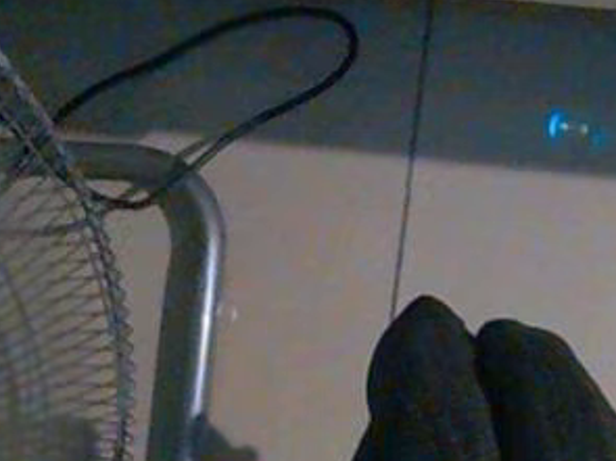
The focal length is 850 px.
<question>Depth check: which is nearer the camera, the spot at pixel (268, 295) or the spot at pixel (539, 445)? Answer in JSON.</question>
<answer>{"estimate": "spot at pixel (539, 445)"}</answer>
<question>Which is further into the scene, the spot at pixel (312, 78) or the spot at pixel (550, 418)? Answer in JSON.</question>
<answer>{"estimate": "spot at pixel (312, 78)"}</answer>
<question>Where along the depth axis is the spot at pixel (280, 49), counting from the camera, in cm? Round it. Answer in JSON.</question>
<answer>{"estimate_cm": 65}</answer>
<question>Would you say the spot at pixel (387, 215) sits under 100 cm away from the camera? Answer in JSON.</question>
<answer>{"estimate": true}</answer>
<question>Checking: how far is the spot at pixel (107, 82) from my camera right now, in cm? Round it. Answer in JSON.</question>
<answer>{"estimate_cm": 67}</answer>
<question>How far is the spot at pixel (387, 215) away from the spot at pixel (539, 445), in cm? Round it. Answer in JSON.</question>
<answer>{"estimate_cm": 55}</answer>
